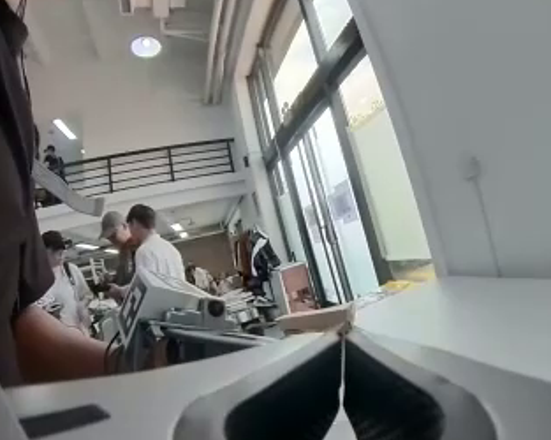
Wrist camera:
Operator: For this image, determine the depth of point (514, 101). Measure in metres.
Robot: About 0.70m
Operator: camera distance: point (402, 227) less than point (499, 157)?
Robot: Nope
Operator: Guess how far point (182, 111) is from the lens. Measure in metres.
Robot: About 5.67m
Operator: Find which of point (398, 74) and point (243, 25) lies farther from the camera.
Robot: Point (243, 25)
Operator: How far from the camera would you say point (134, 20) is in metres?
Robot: About 4.37m
